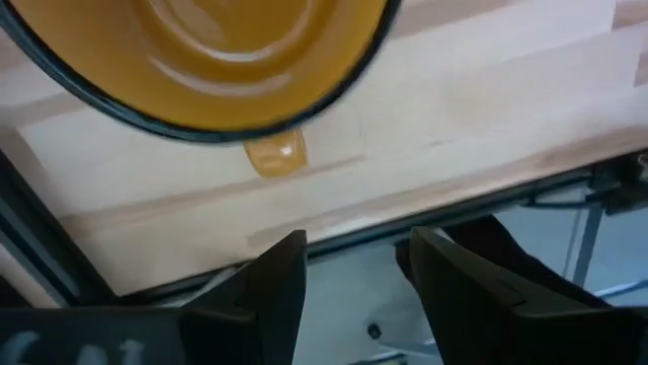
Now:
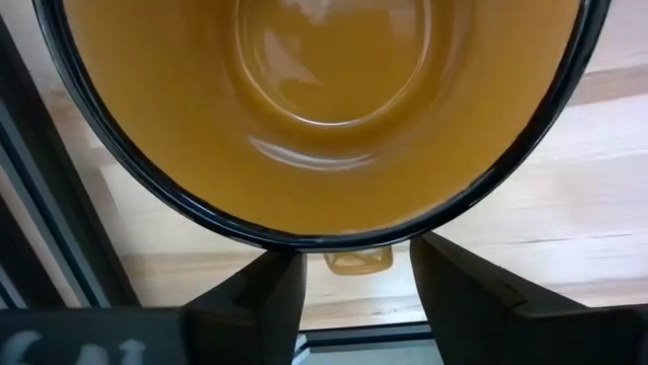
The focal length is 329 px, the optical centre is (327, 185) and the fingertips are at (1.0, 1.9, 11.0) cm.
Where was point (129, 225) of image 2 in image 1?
[60, 184]
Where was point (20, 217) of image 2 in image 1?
out of view
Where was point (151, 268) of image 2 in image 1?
[92, 225]
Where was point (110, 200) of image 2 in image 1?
[36, 161]
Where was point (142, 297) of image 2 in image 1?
[89, 255]
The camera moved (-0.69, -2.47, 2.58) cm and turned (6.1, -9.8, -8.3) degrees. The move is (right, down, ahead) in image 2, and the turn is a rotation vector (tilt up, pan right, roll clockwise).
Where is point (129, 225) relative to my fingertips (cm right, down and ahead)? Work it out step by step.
In image 1: (60, 184)
Lens distortion: small
Without the rotation = (60, 184) rotated by (-6.1, 9.8, 8.3) degrees = (143, 187)
Parallax in y = 187 - 225 = -38 px
Pixels from centre = 187 - 185 = 2 px
Depth = (focal length * move down - pixels from centre * move ahead) / parallax = (329 * (-2.47) - 2 * 2.58) / (-38) = (-812.63 - 5.16) / (-38) = -817.79 / (-38) = 21.5 cm
Right of the camera: about -13.1 cm
Down from the camera: about 2.6 cm
From the fingertips = (right, down, depth) - fingertips = (-13.1, 2.6, 21.5) - (1.0, 1.9, 11.0) = (-14.1, 0.7, 10.5) cm
Would closing now pinch that exact spot? no
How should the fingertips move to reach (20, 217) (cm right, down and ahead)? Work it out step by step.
In image 1: out of view, so can't triangulate
Depth: about 19.8 cm
Right of the camera: about -18.7 cm
Down from the camera: about 1.9 cm
From the fingertips = (right, down, depth) - fingertips = (-18.7, 1.9, 19.8) - (1.0, 1.9, 11.0) = (-19.7, 0.0, 8.8) cm
Would closing now pinch that exact spot? no
